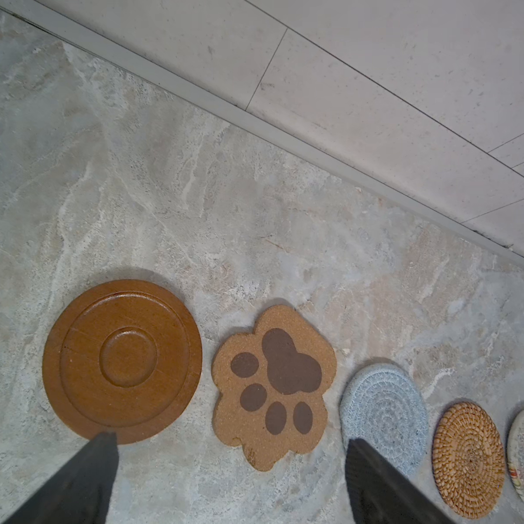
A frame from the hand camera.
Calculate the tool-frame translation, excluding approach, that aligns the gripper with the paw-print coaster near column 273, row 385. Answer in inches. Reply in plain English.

Move the gripper 1.3 inches to the right and 4.2 inches down.

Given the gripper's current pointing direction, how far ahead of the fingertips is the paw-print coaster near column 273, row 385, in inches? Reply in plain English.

4.9 inches in the pointing direction.

